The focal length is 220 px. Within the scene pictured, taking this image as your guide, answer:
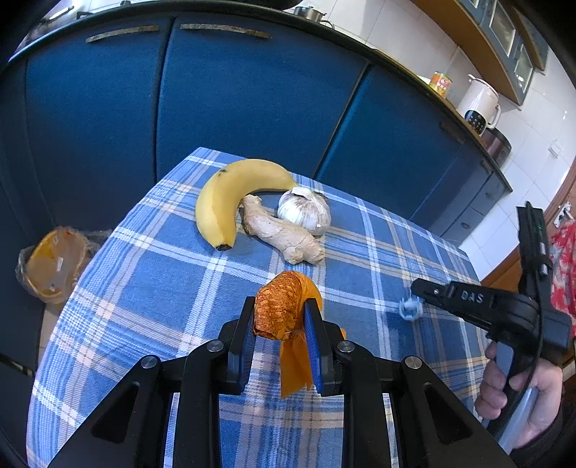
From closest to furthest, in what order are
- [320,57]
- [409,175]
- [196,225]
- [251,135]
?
[196,225]
[320,57]
[251,135]
[409,175]

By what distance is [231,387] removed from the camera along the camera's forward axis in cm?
6.1

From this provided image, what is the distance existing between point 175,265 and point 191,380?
0.118 meters

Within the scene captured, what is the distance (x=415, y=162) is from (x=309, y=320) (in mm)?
654

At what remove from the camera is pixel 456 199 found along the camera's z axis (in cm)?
73.9

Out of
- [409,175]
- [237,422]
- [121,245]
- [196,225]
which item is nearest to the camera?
[237,422]

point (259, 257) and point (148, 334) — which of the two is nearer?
point (148, 334)

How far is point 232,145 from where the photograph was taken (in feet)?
1.383

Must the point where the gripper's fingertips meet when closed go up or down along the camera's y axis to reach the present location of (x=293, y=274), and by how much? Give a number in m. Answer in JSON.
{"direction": "up", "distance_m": 0.019}

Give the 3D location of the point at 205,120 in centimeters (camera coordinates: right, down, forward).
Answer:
(-15.0, -24.3, 36.1)

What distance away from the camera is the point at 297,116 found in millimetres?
398

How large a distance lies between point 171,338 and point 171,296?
31mm

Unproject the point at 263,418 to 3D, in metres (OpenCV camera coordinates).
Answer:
(-0.012, 0.106, 0.105)

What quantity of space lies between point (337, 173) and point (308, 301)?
0.491m

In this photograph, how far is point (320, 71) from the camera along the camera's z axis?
1.064ft

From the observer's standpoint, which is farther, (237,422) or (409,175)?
(409,175)

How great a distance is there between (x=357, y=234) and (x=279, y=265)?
0.115 m

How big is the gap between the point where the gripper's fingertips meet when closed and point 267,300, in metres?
0.028

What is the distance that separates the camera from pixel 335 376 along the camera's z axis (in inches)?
2.51

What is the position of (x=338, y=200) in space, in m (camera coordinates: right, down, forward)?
(0.075, -0.061, 0.291)

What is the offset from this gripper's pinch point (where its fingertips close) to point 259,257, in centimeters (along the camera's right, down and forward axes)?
(-2.0, -2.5, 5.8)

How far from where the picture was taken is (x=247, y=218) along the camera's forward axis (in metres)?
0.199

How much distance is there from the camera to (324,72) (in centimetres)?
32.7

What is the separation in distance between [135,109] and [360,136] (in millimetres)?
491

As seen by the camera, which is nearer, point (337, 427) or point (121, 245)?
point (337, 427)

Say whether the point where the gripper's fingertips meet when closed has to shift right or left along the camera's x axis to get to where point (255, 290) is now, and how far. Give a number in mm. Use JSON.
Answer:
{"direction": "left", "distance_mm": 21}

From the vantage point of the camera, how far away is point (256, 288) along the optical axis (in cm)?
16.8
